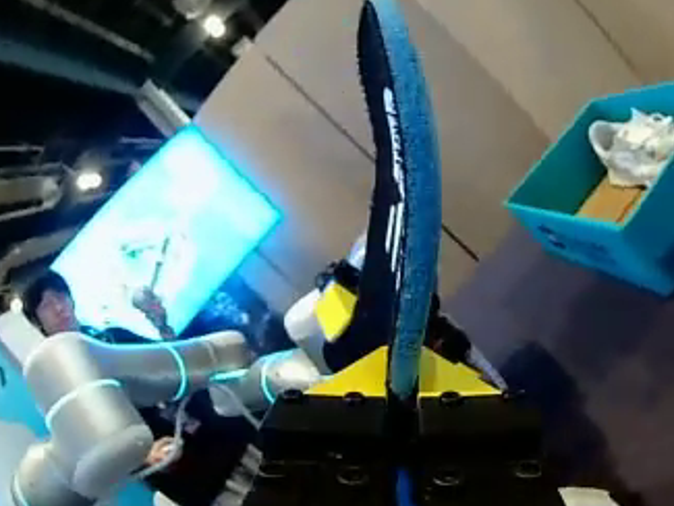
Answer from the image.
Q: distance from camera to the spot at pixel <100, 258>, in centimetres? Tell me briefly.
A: The range from the camera to the spot at pixel <100, 258> is 177.0 cm.
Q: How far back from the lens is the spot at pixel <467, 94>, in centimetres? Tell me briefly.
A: The range from the camera to the spot at pixel <467, 94> is 179.1 cm.
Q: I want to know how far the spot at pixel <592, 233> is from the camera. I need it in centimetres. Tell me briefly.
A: Along the camera's viewing axis, the spot at pixel <592, 233> is 50.7 cm out.
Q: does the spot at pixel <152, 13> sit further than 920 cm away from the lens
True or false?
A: False.
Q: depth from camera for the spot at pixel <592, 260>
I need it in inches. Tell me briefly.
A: The spot at pixel <592, 260> lies at roughly 23.6 in from the camera.
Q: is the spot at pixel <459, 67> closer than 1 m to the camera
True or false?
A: False.
